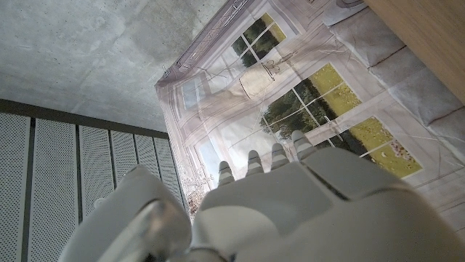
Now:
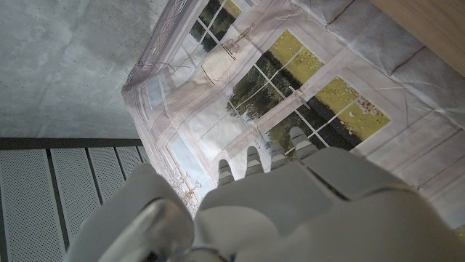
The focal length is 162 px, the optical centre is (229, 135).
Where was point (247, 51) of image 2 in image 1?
[287, 75]
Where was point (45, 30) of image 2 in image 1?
[104, 21]
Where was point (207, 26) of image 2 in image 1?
[250, 43]
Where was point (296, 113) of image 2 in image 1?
[329, 142]
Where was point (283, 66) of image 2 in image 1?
[321, 96]
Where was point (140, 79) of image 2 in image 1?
[175, 78]
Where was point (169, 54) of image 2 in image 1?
[208, 61]
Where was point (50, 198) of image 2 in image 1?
[73, 171]
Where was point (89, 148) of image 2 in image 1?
[112, 130]
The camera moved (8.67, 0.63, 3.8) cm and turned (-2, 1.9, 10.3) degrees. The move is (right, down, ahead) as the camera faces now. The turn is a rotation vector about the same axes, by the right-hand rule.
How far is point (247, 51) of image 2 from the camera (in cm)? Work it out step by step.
Match in image 1: (287, 75)
Lens distortion: small, but non-square pixels can throw off triangulation
Depth by eye ≈ 52.9 cm
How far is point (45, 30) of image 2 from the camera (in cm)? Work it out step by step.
Match in image 1: (104, 21)
Lens distortion: small, but non-square pixels can throw off triangulation
Depth by eye ≈ 68.3 cm
